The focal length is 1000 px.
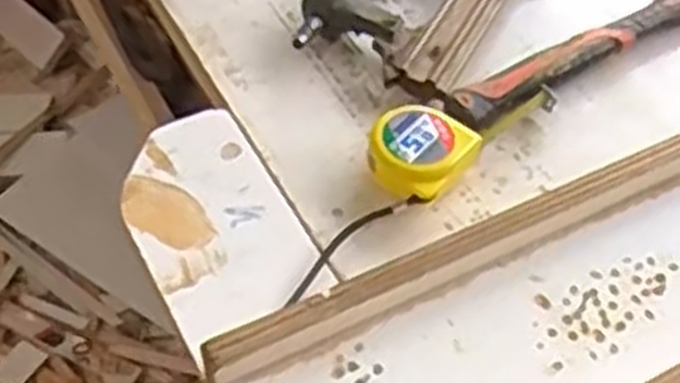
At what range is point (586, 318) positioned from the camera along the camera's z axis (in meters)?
0.59

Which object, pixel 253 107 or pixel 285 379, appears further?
pixel 253 107

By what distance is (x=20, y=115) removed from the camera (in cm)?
175.7

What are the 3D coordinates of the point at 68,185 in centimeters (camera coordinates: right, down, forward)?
(-43.2, -0.9, 162.2)

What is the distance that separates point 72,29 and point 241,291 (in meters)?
1.36

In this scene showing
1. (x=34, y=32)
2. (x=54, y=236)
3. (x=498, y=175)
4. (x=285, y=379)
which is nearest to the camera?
(x=285, y=379)

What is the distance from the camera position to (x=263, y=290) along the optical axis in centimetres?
61.2

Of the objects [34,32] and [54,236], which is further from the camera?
[34,32]

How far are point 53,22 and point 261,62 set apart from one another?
1237 mm

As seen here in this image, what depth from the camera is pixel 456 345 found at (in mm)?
582

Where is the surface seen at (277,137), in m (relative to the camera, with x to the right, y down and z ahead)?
(-0.044, -0.038, 0.718)

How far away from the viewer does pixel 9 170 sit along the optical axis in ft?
5.37

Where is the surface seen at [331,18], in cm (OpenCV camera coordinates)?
(-0.6, -13.1, 75.6)

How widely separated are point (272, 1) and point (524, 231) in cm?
31.4

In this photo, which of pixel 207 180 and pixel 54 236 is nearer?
pixel 207 180

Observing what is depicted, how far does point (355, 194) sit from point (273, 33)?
18.1 centimetres

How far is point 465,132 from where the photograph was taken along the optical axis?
66.9 centimetres

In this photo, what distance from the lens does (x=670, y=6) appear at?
29.84 inches

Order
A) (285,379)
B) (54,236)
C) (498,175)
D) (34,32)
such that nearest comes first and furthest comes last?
(285,379) → (498,175) → (54,236) → (34,32)

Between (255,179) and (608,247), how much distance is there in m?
0.24

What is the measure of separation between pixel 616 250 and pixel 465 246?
0.10m

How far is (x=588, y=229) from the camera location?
0.63m

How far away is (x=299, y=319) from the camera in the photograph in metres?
0.57
